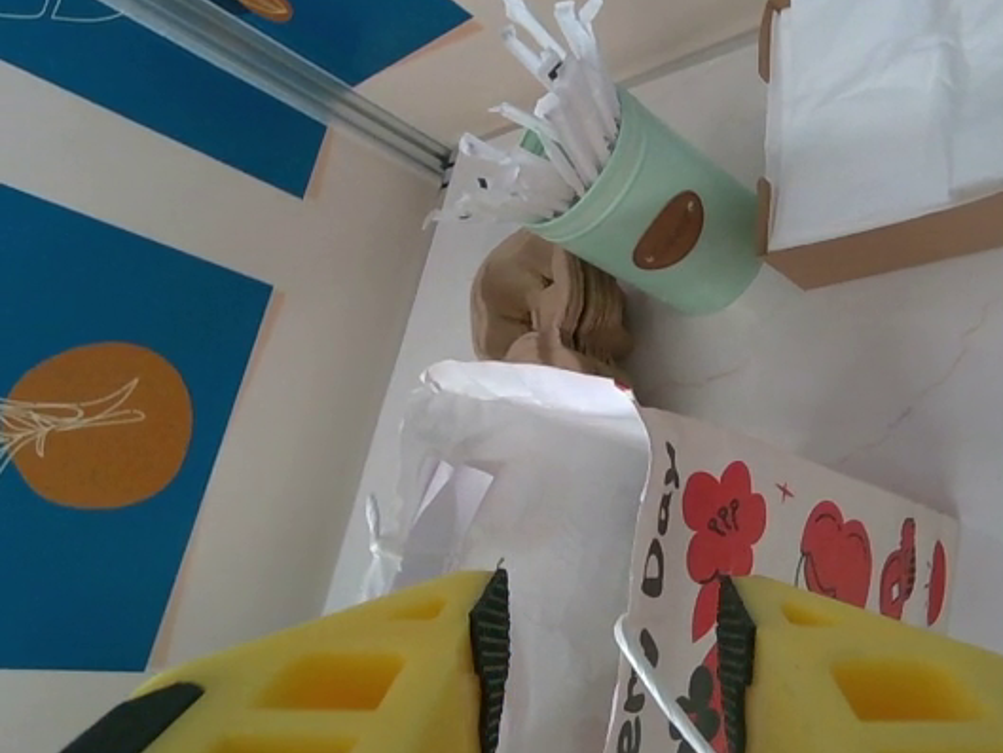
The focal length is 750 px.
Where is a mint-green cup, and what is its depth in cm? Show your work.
Position in the image: (664, 220)
Edge pixels: (623, 279), (705, 158)
Apparent size = √((705 − 623)² + (279 − 158)²) = 146 px
Physical size ≈ 9.4 cm
Distance from the camera = focal length × physical size ÷ apparent size = 750 × 9.4 ÷ 146 = 48.3 cm
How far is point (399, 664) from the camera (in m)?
0.07
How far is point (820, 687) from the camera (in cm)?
6.5
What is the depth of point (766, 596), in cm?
8.2
